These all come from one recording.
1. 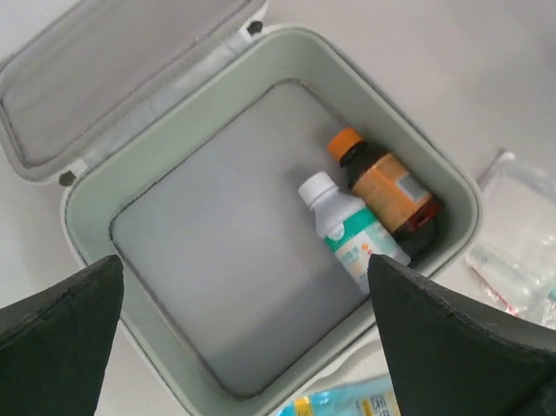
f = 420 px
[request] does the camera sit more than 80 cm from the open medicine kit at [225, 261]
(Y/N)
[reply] N
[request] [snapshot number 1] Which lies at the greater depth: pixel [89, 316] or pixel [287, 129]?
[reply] Pixel [287, 129] lies farther out.
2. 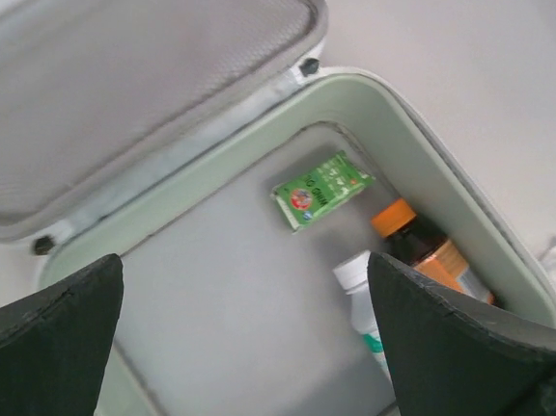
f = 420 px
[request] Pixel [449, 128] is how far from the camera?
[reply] About 35.1 cm.
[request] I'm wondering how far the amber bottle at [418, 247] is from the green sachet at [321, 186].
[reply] Roughly 7.8 cm.
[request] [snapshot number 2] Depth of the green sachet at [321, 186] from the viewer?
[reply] 30.3 cm.
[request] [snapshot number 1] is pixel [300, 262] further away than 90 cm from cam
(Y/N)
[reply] N
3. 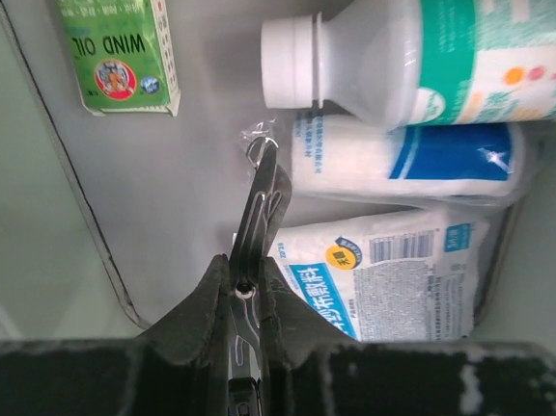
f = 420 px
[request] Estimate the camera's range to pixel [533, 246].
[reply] 17.8 cm.
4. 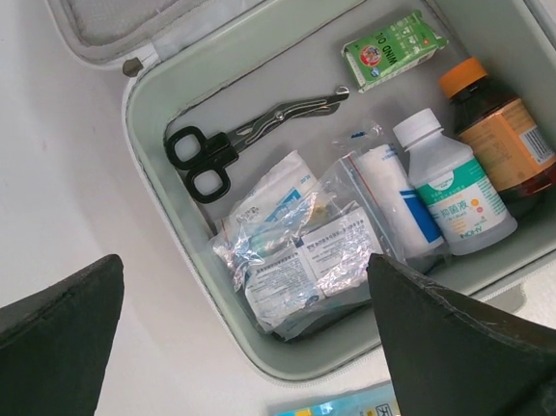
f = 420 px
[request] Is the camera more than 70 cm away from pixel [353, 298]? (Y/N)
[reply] N
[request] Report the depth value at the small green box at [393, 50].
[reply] Roughly 30.6 cm from the viewpoint.
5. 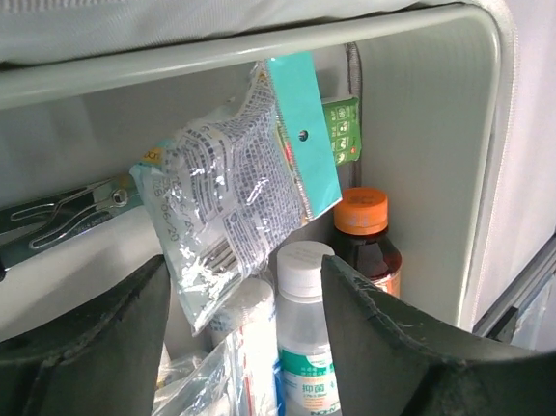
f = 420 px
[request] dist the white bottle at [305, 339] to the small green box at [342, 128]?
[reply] Just about 10.3 cm.
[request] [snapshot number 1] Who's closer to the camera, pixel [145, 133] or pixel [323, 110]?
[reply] Pixel [145, 133], it seems.
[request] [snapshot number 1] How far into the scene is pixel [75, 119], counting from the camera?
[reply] About 32.3 cm from the camera.
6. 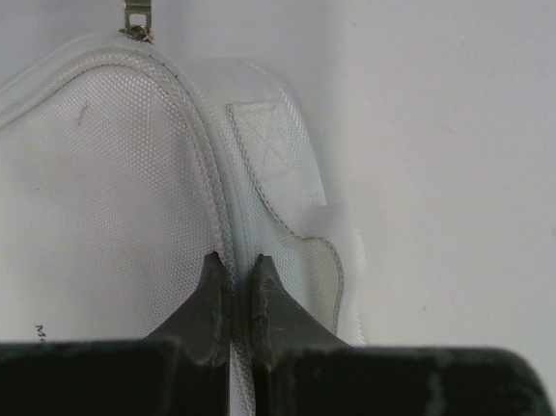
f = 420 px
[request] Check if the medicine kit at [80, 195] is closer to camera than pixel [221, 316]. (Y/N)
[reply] N
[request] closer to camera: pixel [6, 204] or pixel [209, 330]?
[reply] Closer: pixel [209, 330]
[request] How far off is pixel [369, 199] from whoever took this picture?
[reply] Maybe 20.0 cm.
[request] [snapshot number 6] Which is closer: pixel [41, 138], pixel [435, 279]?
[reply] Pixel [41, 138] is the nearer one.
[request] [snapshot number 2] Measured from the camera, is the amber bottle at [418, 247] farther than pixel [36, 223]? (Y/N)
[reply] Y
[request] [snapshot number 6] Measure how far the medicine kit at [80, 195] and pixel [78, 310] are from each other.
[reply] 5.3 cm
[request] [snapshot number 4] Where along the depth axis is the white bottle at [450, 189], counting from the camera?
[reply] 27.9 cm from the camera.
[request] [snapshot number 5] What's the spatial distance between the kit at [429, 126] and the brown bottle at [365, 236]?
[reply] That's roughly 6.3 cm.
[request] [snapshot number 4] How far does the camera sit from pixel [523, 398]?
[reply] I'd say 6.7 cm.
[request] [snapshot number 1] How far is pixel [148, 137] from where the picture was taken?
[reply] Roughly 32.1 cm.
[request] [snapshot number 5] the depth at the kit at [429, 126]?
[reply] Estimated at 20.9 cm.
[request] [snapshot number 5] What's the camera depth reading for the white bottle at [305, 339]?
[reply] Roughly 20.4 cm from the viewpoint.
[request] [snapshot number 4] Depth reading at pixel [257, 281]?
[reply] That's 28.7 cm.
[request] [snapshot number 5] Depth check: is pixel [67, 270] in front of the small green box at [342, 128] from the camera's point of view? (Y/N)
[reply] Y
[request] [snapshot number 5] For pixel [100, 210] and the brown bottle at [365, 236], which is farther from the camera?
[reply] The brown bottle at [365, 236] is farther.
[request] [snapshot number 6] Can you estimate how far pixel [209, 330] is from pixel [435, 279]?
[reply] It comes to 14.4 cm.
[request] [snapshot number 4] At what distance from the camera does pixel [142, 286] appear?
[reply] Around 33.3 cm.
